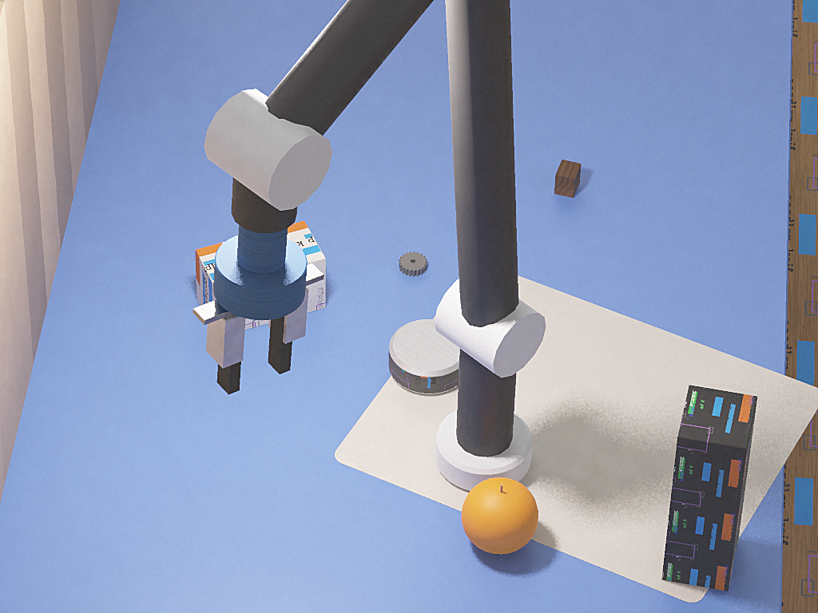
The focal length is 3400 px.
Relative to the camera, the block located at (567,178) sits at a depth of 12.4 feet.
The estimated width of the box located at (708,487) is 0.2 feet.
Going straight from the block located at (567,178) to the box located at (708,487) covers 1.9 feet.
